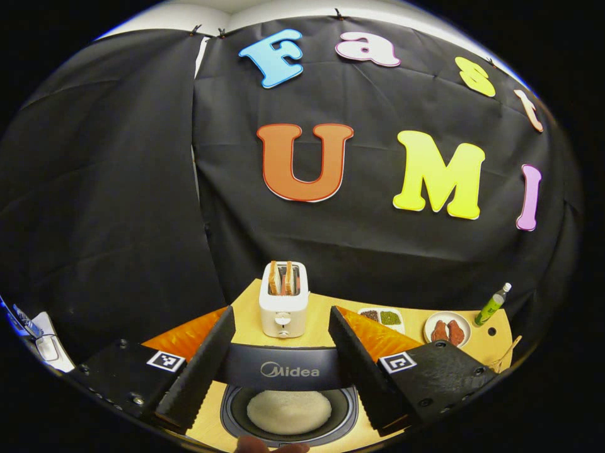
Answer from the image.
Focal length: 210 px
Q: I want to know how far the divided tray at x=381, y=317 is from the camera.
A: About 52.2cm
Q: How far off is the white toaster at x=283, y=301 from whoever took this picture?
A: About 40.9cm
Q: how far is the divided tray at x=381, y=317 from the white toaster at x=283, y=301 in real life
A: About 33.2cm
